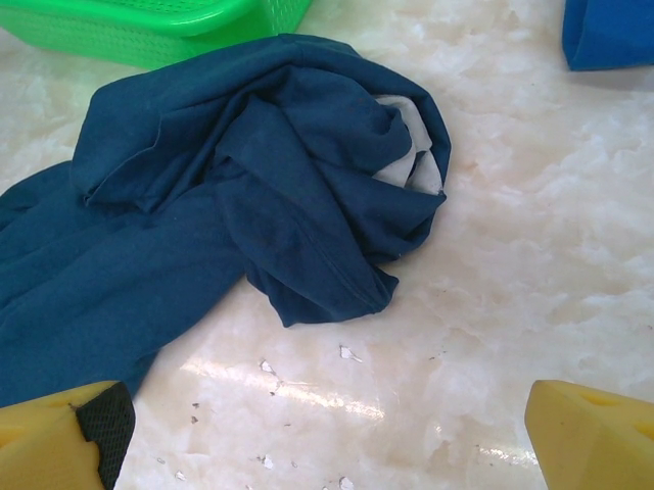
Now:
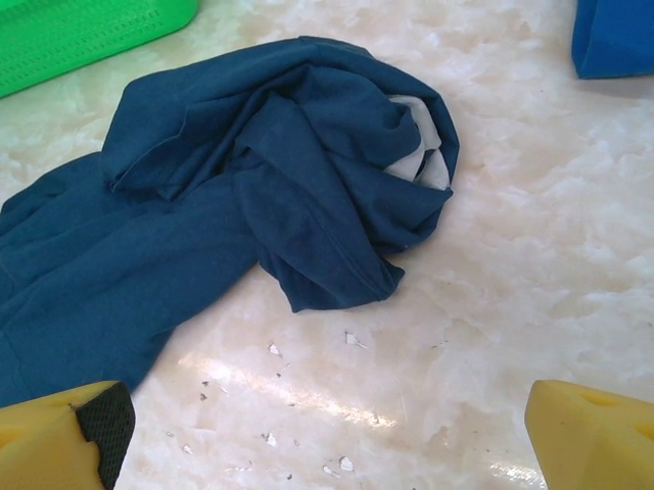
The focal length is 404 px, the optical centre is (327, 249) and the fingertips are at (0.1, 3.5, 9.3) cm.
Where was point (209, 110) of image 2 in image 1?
[185, 118]
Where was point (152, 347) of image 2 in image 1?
[138, 370]
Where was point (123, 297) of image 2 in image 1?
[104, 319]
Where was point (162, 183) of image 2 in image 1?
[140, 195]
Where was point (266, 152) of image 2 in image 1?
[248, 162]
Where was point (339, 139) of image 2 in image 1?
[326, 145]
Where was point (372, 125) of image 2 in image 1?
[360, 130]
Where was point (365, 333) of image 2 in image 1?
[360, 346]
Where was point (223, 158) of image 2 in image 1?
[203, 167]
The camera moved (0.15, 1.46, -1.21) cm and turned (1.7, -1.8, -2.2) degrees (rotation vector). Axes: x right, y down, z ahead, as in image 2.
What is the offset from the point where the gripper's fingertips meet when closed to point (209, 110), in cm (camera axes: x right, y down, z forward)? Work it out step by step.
Match in image 1: (185, 118)
Lens distortion: small
With the camera's turn undone = (185, 118) rotated by (-1.7, 1.8, 2.2) degrees = (205, 127)
Parallax in y = 127 − 110 = 17 px
Pixels from centre = 127 − 249 = -122 px
Depth = (focal length × move down − pixels from centre × move ahead) / parallax = (404 × 1.46 − (-122) × (-1.21)) / 17 = (589.84 − 147.62) / 17 = 442.22 / 17 = 26.0 cm
Right of the camera = (x − centre x) × depth / focal length = (209 − 327) × 26.0 / 404 = -7.6 cm
Down from the camera = (y − centre y) × depth / focal length = (110 − 249) × 26.0 / 404 = -8.9 cm
From the fingertips = (right, down, depth) − fingertips = (-7.6, -8.9, 26.0) − (0.1, 3.5, 9.3) = (-7.7, -12.4, 16.7) cm
Between the fingers? no
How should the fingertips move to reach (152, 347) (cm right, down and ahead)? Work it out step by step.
Match in image 1: (138, 370)
Lens distortion: small
With the camera's turn undone = (138, 370) rotated by (-1.7, 1.8, 2.2) degrees = (147, 374)
Parallax in y = 374 − 347 = 27 px
Pixels from centre = 374 − 249 = 125 px
Depth = (focal length × move down − pixels from centre × move ahead) / parallax = (404 × 1.46 − 125 × (-1.21)) / 27 = (589.84 − (-151.25)) / 27 = 741.09 / 27 = 27.4 cm
Right of the camera = (x − centre x) × depth / focal length = (152 − 327) × 27.4 / 404 = -11.9 cm
Down from the camera = (y − centre y) × depth / focal length = (347 − 249) × 27.4 / 404 = 6.6 cm
From the fingertips = (right, down, depth) − fingertips = (-11.9, 6.6, 27.4) − (0.1, 3.5, 9.3) = (-12.0, 3.1, 18.1) cm
Between the fingers? no
